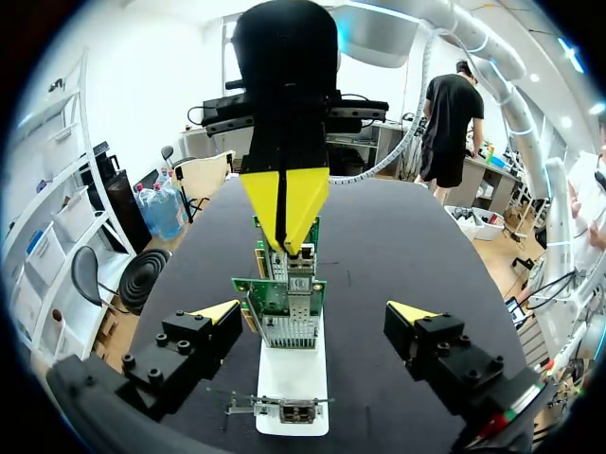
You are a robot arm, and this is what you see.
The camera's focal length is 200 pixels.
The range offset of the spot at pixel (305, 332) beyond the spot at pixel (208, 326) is 10.6 cm.
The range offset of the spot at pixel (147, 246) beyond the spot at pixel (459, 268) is 103.0 cm.
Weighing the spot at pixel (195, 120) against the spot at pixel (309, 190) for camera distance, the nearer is the spot at pixel (309, 190).
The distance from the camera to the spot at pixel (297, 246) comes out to 9.8 cm.
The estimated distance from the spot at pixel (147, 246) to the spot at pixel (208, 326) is 195.3 cm.
